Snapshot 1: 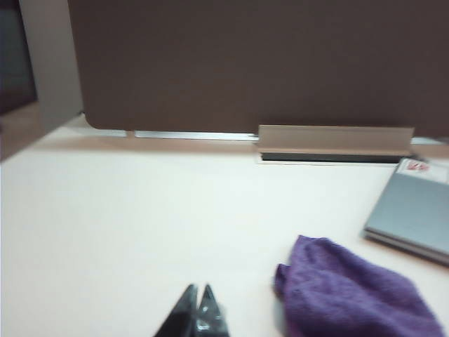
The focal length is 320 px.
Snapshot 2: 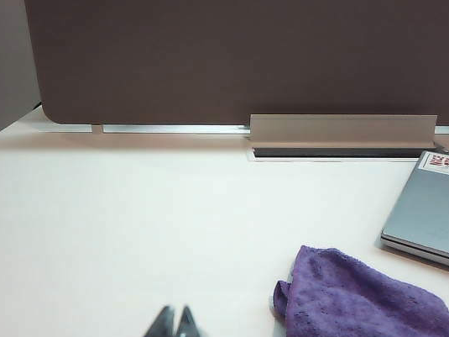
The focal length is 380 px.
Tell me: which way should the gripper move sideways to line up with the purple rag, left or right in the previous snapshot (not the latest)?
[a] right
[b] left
a
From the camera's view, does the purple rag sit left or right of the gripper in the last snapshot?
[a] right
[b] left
a
